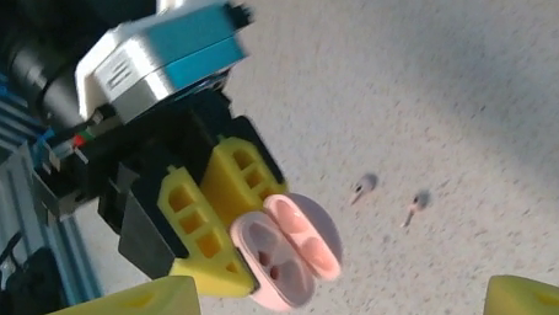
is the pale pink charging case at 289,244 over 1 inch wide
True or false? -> true
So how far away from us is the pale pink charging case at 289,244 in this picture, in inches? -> 8.6
